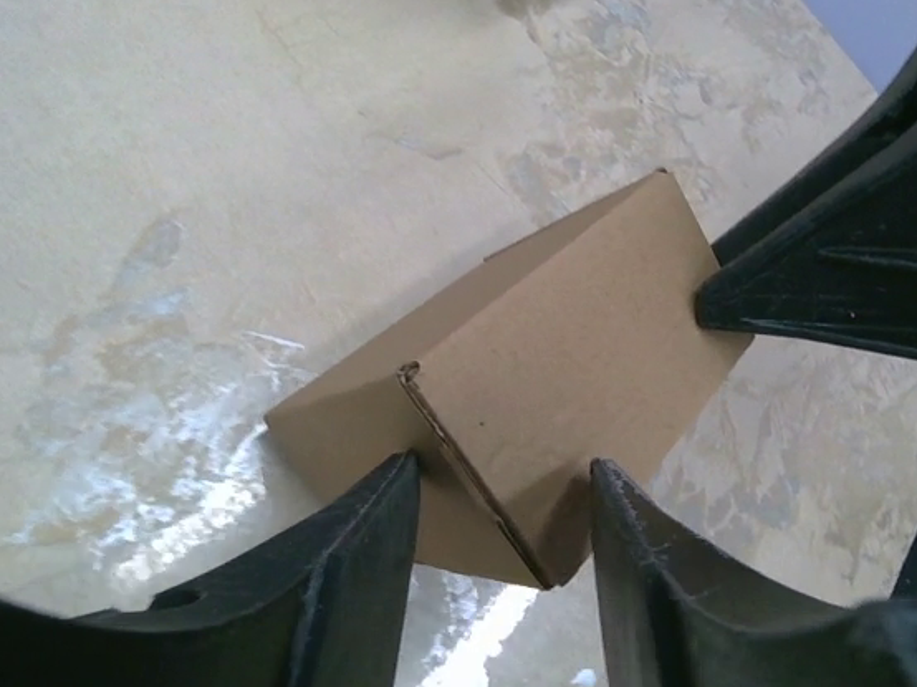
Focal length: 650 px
left or right to line up w/ the box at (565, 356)?
Answer:
right
How far does the TCP still need to travel forward to reach the level of the box? A rough figure will do.
Answer:
24 mm
